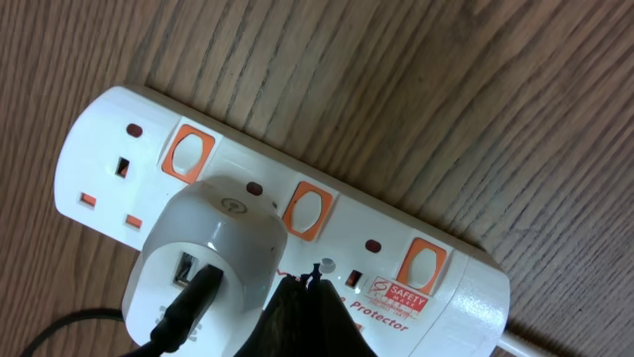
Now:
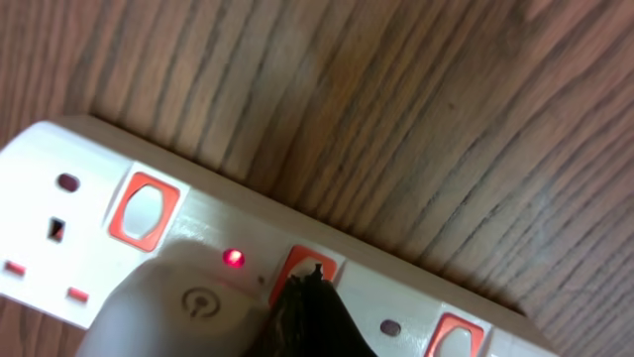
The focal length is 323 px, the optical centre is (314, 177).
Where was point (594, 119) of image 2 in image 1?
[529, 89]
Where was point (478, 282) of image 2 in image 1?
[447, 223]
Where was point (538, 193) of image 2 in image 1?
[490, 148]
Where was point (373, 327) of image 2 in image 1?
[360, 245]
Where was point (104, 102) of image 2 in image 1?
[156, 77]
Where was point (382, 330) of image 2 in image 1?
[367, 247]
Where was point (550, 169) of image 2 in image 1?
[498, 128]
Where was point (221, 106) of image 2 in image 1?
[246, 79]
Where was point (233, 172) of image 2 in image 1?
[253, 130]
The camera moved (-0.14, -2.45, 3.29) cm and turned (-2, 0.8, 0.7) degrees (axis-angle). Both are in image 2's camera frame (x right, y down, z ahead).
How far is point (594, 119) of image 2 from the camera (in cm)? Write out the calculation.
Match in image 1: (529, 89)
Lens distortion: small
Without the rotation = (529, 89) rotated by (2, -0.8, -0.7) degrees = (524, 75)
Parallax in x = 524 − 594 = -70 px
Pixels from centre = 524 − 314 = 210 px
Depth = (focal length × move right − pixels from centre × move ahead) ÷ parallax = (323 × (-0.14) − 210 × 3.29) ÷ (-70) = (-45.22 − 690.9) ÷ (-70) = -736.12 ÷ (-70) = 10.5 cm
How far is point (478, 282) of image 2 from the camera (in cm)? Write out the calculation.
Match in image 1: (447, 223)
Lens distortion: small
Without the rotation = (447, 223) rotated by (2, -0.8, -0.7) degrees = (442, 210)
Parallax in y = 210 − 282 = -72 px
Pixels from centre = 210 − 177 = 33 px
Depth = (focal length × move down − pixels from centre × move ahead) ÷ parallax = (323 × (-2.45) − 33 × 3.29) ÷ (-72) = (-791.35 − 108.57) ÷ (-72) = -899.92 ÷ (-72) = 12.5 cm
